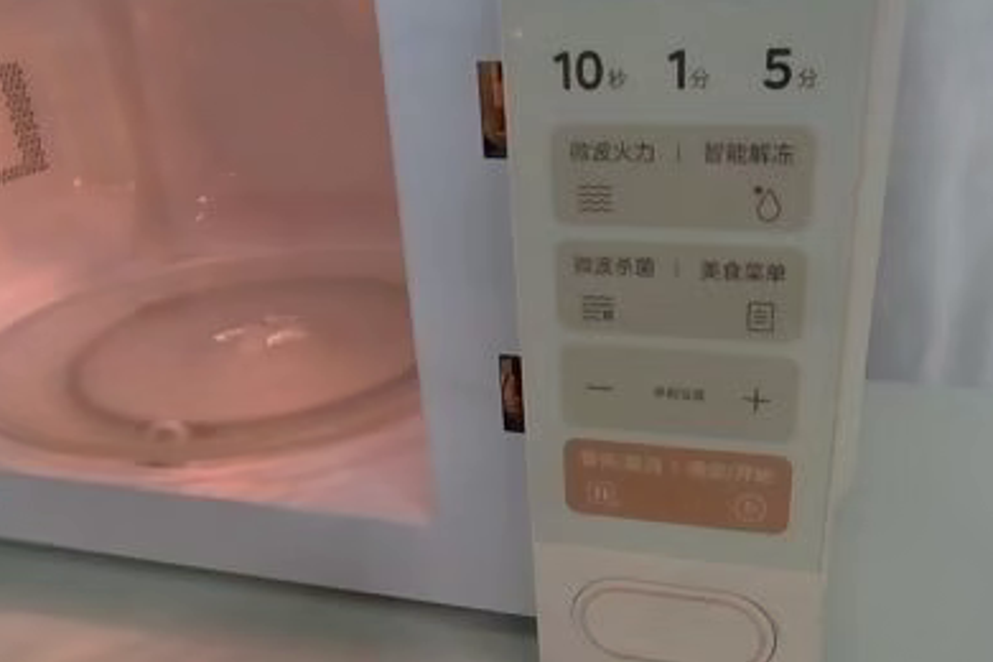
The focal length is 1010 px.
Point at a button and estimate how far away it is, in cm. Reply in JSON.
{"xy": [658, 625], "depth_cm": 28.2}
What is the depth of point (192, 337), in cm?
46.5
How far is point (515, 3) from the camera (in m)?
0.213
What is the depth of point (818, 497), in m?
0.249
